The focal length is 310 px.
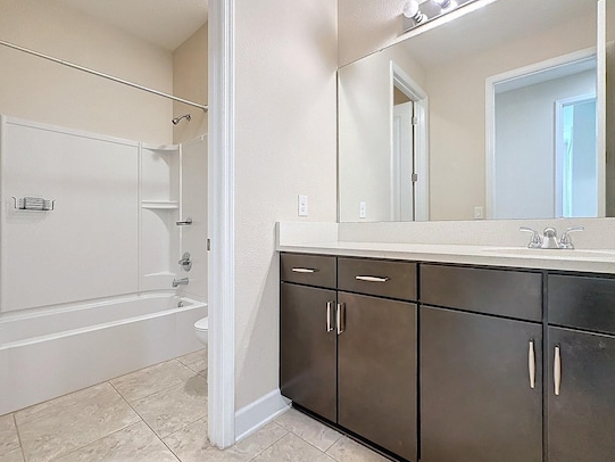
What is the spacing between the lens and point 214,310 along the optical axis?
141 cm

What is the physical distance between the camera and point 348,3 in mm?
2000

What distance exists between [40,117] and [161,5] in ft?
4.25

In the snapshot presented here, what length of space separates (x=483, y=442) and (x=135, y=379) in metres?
1.97

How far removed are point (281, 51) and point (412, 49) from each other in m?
0.74

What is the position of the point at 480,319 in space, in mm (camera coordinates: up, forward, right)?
(-282, 996, 556)

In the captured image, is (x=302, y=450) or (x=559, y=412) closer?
(x=559, y=412)

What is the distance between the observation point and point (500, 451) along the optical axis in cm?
97

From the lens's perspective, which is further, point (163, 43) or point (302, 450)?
point (163, 43)

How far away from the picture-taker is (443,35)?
1659mm

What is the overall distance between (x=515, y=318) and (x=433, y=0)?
63.8 inches

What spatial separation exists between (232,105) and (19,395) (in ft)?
6.15

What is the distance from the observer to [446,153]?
1673 mm

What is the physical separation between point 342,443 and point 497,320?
3.00 feet

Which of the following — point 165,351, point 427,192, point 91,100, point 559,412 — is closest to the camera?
point 559,412

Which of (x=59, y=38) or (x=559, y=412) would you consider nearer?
(x=559, y=412)

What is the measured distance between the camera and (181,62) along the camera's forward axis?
3.10 metres

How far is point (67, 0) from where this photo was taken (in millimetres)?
2543

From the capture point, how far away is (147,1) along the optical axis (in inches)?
99.7

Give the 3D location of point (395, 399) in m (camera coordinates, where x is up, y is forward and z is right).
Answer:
(-0.65, 1.21, 0.34)

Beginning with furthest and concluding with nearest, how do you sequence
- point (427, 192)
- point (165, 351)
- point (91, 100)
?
point (91, 100) > point (165, 351) > point (427, 192)

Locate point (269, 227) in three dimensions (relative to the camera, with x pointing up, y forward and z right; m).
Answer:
(0.02, 1.59, -0.19)

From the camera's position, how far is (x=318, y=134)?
1889 mm
